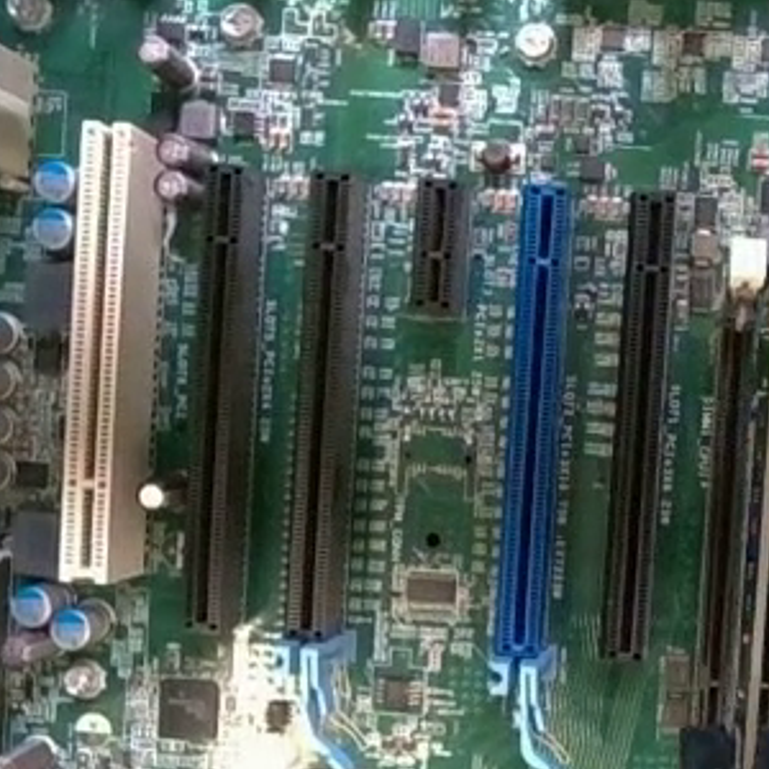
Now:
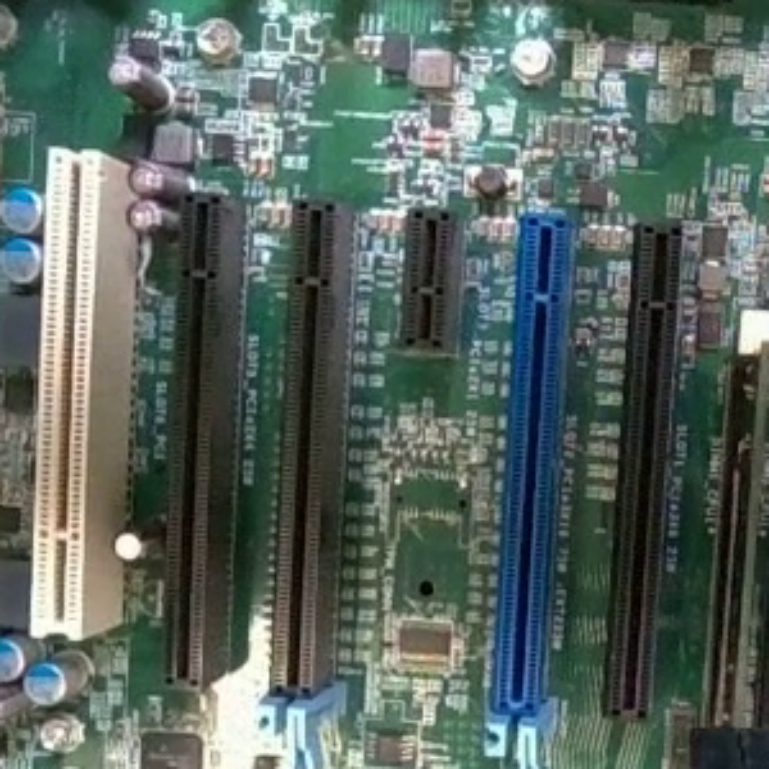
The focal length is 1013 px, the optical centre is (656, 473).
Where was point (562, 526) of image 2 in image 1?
[562, 480]
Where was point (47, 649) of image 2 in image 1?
[72, 597]
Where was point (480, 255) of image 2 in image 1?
[486, 224]
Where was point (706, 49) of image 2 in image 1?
[697, 33]
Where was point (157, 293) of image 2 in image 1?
[181, 260]
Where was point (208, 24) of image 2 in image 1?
[232, 9]
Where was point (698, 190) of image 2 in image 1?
[690, 164]
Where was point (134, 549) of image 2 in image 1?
[157, 499]
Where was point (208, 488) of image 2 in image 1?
[228, 442]
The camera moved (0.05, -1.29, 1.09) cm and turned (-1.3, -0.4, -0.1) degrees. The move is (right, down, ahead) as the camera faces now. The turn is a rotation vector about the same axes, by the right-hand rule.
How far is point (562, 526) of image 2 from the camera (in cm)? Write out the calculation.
In image 1: (562, 480)
Lens distortion: small
Without the rotation = (562, 480) rotated by (1.3, 0.4, 0.1) degrees = (569, 457)
Disparity in y = 457 - 526 = -69 px
Pixels from centre = 457 - 473 = -16 px
Depth = (focal length * move down - pixels from centre * move ahead) / disparity = (1013 * (-1.29) - (-16) * 1.09) / (-69) = (-1306.77 - (-17.44)) / (-69) = -1289.33 / (-69) = 18.7 cm
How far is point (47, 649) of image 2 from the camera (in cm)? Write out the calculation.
In image 1: (72, 597)
Lens distortion: too large to triangulate
Estimated depth ≈ 18.8 cm
